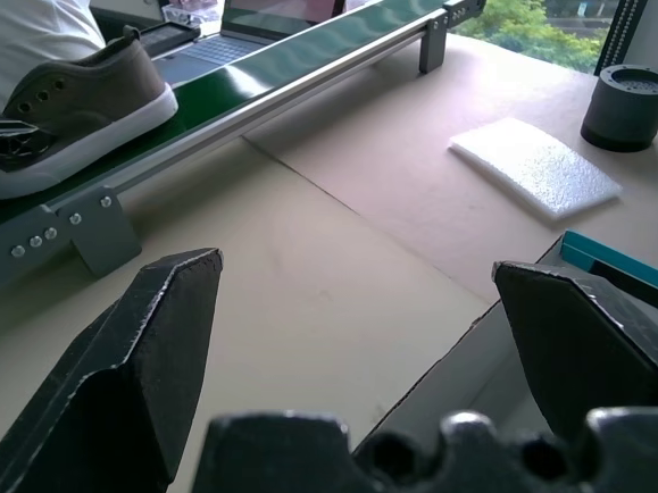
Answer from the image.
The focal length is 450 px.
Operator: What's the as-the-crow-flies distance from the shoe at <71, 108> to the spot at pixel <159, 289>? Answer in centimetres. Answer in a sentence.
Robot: The estimated distance from the spot at pixel <159, 289> to the shoe at <71, 108> is 29.1 cm.
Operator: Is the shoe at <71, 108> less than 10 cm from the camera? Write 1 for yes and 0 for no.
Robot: 0
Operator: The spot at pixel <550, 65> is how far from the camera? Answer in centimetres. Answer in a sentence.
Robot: In camera coordinates, the spot at pixel <550, 65> has a depth of 58.0 cm.
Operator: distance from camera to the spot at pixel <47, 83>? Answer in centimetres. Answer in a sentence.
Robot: The estimated depth of the spot at pixel <47, 83> from the camera is 28.7 cm.
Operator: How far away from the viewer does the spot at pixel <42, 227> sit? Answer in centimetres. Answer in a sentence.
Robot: From the lens, the spot at pixel <42, 227> is about 28.8 cm away.
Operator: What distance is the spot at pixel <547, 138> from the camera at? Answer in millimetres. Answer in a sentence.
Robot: In this image, the depth of the spot at pixel <547, 138> is roughly 436 mm.
